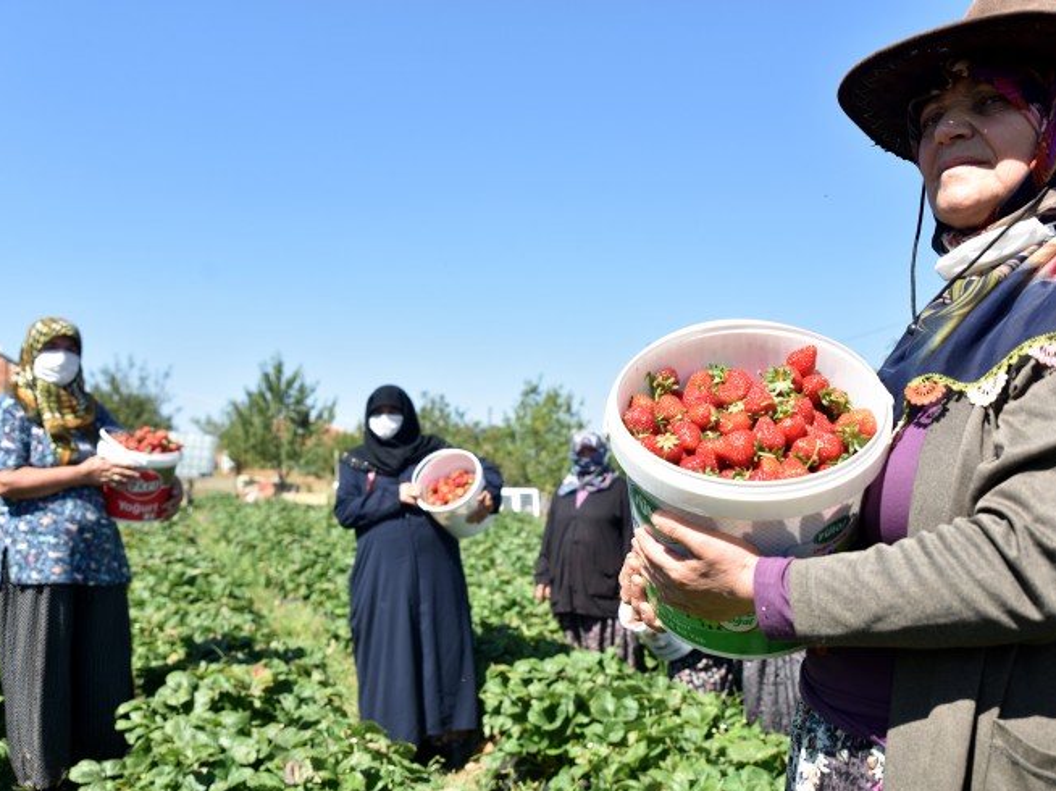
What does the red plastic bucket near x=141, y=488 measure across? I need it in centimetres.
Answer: 28 centimetres
